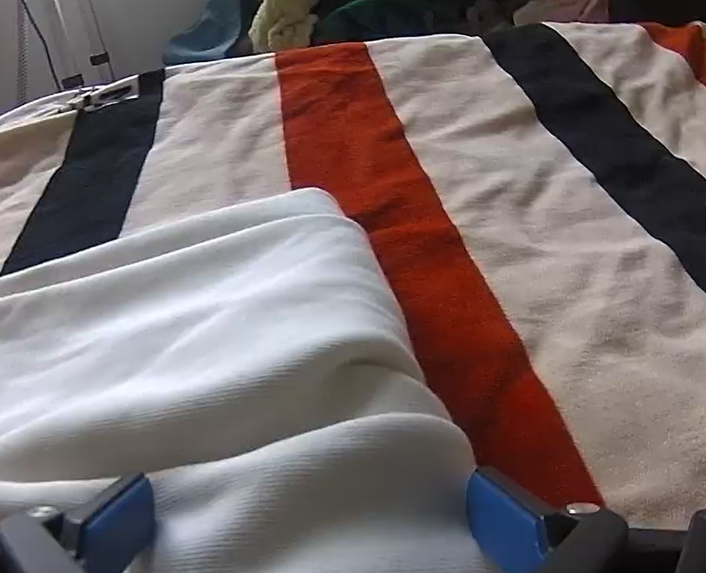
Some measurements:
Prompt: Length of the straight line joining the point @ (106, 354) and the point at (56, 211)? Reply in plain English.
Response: About 27.5 centimeters.

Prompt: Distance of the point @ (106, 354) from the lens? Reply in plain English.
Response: 21.6 centimeters or so.

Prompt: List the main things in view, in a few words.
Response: Folded white fabric, striped cloth, blue-and-black gripper fingers, fabric in the background

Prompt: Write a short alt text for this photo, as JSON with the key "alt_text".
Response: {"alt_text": "A gripper with blue-padded fingers in front of folded white fabric lying on a striped cloth."}

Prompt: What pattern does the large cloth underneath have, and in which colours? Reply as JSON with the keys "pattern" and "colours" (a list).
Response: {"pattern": "wide stripes", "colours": ["cream", "black", "red-orange"]}

